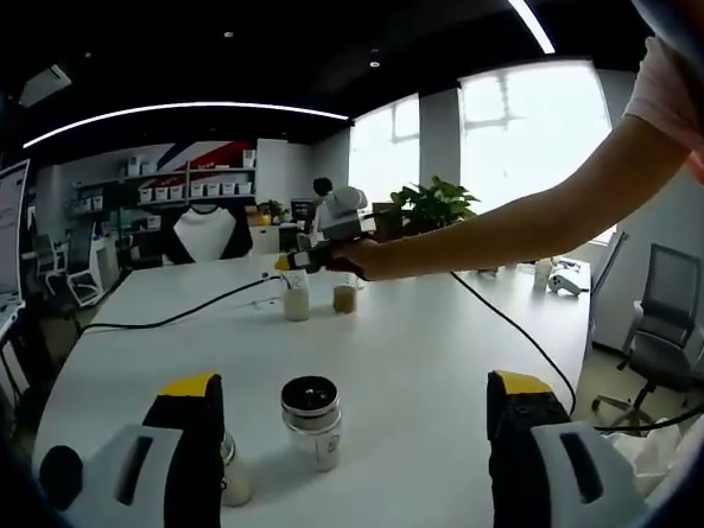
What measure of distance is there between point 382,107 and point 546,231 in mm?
3841

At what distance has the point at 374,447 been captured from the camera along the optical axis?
0.19m

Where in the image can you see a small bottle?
(234, 472)

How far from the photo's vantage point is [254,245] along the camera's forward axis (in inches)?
105.79

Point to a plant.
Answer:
(431,204)

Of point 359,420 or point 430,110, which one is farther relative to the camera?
point 430,110

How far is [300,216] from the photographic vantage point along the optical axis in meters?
3.30

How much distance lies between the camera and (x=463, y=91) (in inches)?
86.42

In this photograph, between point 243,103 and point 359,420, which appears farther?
point 243,103

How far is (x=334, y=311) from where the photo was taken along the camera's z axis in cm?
52.4

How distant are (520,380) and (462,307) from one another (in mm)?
500

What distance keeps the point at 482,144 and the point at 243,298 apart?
2.69 meters

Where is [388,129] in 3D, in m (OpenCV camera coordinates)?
(0.543, -2.014, 3.337)

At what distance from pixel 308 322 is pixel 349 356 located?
0.14 meters

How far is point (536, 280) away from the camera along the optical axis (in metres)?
0.68

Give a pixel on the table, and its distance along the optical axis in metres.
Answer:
(419, 364), 0.332 metres

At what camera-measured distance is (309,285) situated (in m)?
0.70

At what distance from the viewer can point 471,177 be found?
2.38 metres

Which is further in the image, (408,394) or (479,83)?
(479,83)

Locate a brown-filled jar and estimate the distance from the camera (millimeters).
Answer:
(343,297), 507 millimeters

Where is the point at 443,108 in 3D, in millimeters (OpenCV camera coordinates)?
(1081, -1865, 2421)
